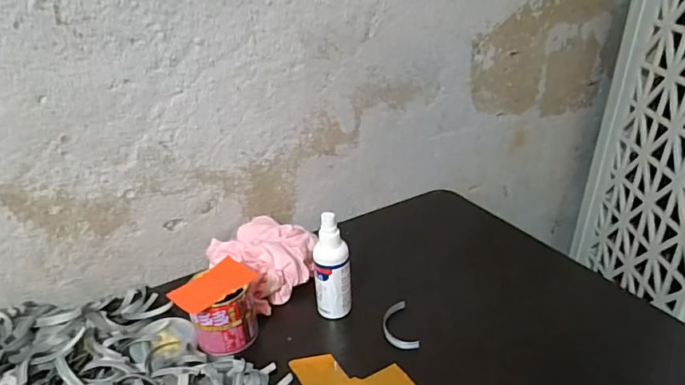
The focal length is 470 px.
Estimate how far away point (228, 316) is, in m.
0.471
